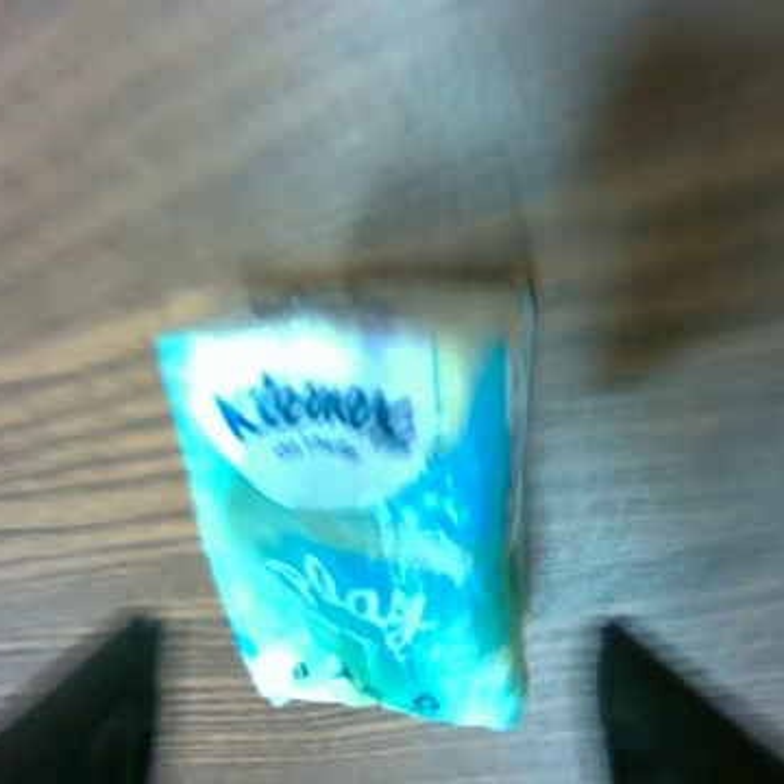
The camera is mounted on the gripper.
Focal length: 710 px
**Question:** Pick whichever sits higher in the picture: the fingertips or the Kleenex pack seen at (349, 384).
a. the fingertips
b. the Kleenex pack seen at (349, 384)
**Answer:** b. the Kleenex pack seen at (349, 384)

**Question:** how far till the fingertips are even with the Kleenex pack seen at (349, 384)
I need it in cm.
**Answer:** 1.3 cm

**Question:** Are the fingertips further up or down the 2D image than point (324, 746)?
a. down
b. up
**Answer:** b. up

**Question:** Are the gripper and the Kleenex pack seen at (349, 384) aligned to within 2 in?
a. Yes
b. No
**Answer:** a. Yes

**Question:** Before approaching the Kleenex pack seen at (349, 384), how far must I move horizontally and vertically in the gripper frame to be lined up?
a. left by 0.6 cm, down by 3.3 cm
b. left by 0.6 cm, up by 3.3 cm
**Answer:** b. left by 0.6 cm, up by 3.3 cm

